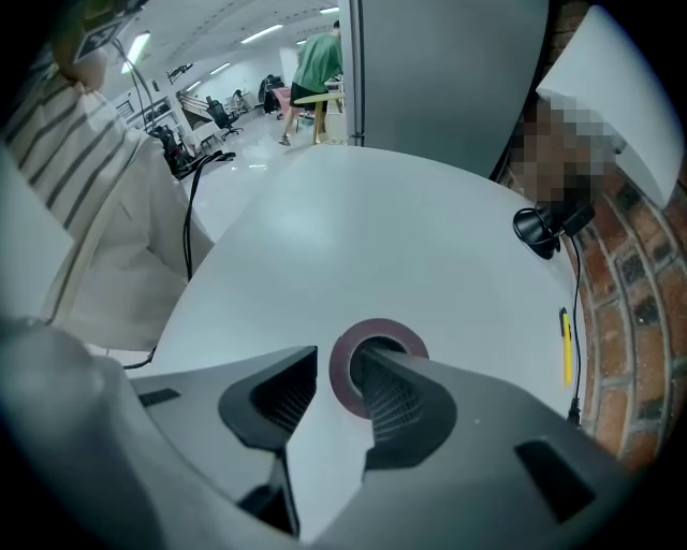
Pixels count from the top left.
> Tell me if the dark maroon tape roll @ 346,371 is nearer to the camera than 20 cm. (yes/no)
yes
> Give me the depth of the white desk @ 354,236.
I'd estimate 18.6 cm.
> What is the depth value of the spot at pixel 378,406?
Somewhere near 7.8 cm.
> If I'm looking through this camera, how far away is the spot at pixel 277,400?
Somewhere near 5.7 cm.
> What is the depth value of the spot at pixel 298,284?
Its depth is about 16.7 cm.
